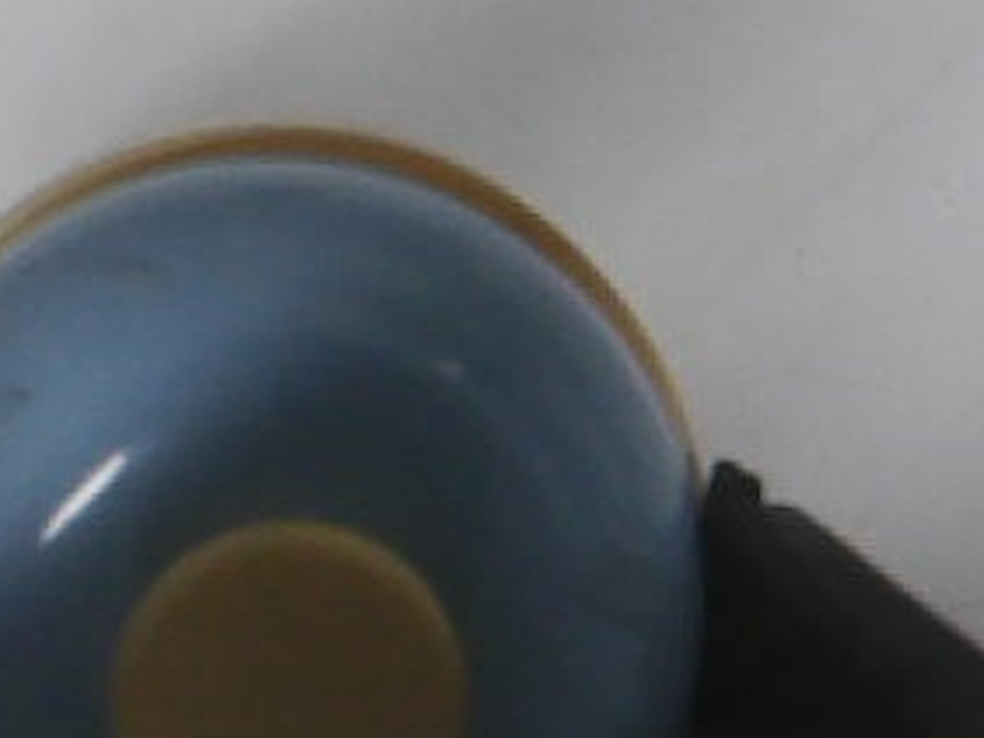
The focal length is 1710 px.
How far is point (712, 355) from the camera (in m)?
0.206
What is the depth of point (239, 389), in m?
0.094
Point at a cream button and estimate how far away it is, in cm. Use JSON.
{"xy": [288, 701], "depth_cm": 9.3}
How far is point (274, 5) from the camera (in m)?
0.206
